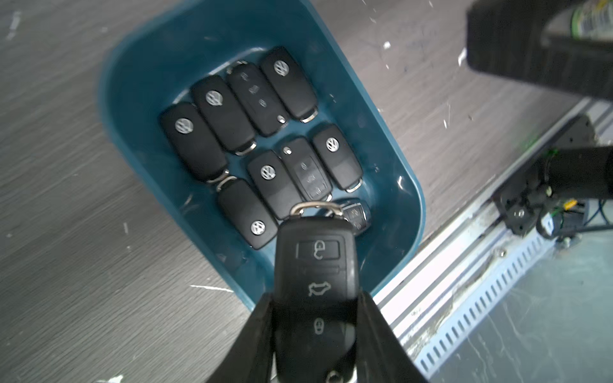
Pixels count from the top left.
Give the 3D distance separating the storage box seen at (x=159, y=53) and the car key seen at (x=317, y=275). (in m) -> 0.187 m
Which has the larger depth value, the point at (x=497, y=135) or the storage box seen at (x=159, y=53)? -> the point at (x=497, y=135)
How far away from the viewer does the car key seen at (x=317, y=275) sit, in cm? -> 8.1 cm
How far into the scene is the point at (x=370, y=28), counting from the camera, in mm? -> 247 mm
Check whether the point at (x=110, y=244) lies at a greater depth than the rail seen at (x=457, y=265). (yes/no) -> no
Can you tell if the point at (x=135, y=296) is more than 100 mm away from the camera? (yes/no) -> yes
